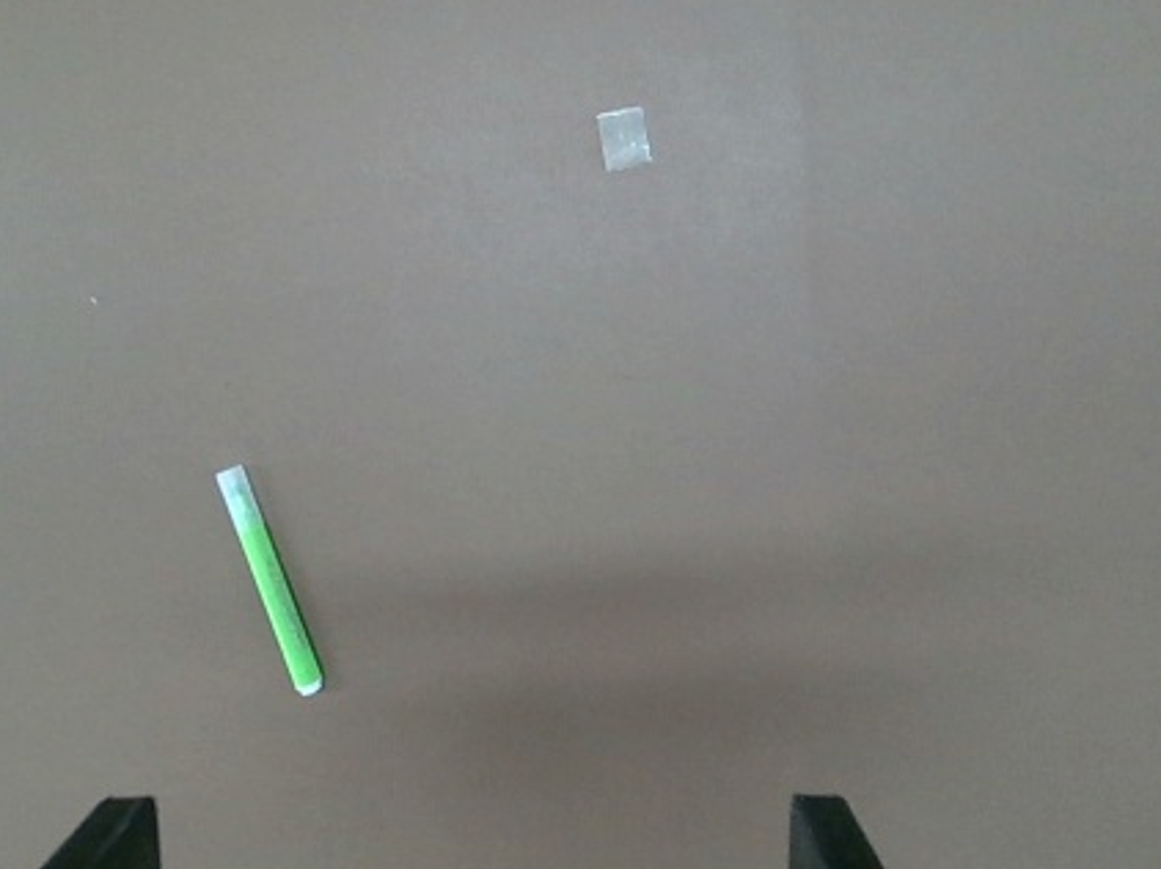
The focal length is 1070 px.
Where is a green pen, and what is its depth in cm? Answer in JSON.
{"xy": [235, 485], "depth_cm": 57.9}
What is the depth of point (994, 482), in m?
0.547
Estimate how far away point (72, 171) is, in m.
0.575
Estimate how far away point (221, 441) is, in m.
0.581
